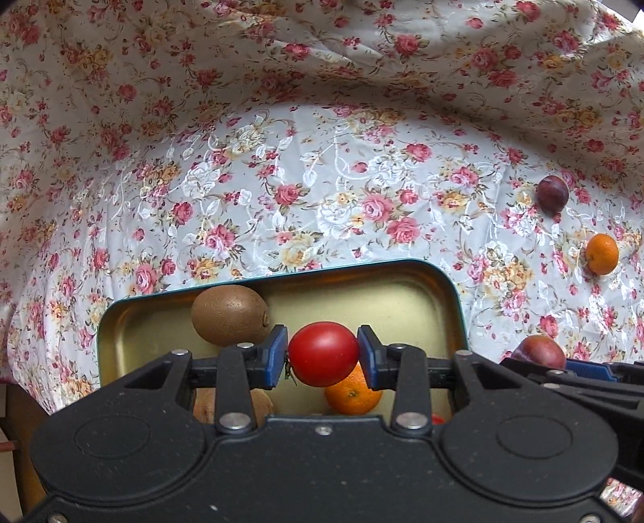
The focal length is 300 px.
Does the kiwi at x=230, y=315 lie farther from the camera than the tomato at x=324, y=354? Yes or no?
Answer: yes
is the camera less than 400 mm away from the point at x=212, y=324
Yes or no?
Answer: yes
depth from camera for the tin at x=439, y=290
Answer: The camera's distance to the tin at x=439, y=290 comes out to 231 mm.
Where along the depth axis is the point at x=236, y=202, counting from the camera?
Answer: The point at x=236, y=202 appears at a camera distance of 276 mm.
